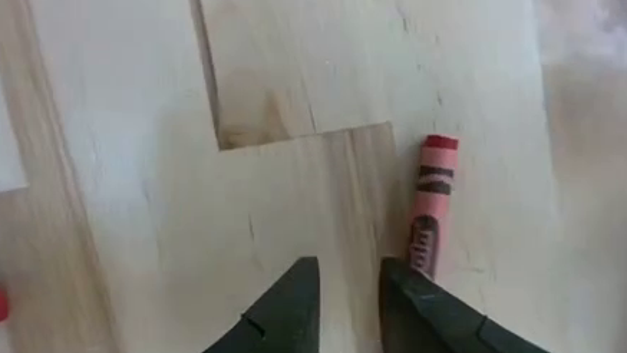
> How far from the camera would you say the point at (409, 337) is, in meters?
approximately 0.08 meters
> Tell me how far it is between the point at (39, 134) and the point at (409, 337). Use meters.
approximately 0.09 meters
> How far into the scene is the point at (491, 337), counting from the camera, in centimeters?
approximately 7 centimeters
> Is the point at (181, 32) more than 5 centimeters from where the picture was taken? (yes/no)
yes
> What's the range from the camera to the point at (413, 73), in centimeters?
approximately 12 centimeters
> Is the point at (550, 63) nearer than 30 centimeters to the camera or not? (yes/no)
yes
